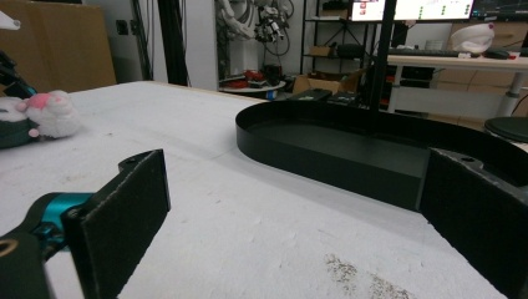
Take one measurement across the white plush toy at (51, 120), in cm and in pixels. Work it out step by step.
Actual span ≈ 5.4 cm
Edges: (39, 94), (59, 136)
Apparent span = √((59 - 39)² + (136 - 94)²) = 47 px
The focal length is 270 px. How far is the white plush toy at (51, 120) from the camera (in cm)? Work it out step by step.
Distance from the camera = focal length × actual span / apparent span = 270 × 5.4 / 47 = 31.0 cm
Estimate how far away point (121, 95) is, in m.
0.553
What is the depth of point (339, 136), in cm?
35.2
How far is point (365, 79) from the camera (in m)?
2.645
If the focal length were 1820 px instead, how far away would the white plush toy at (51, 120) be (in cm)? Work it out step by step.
Distance from the camera = focal length × actual span / apparent span = 1820 × 5.4 / 47 = 209.1 cm
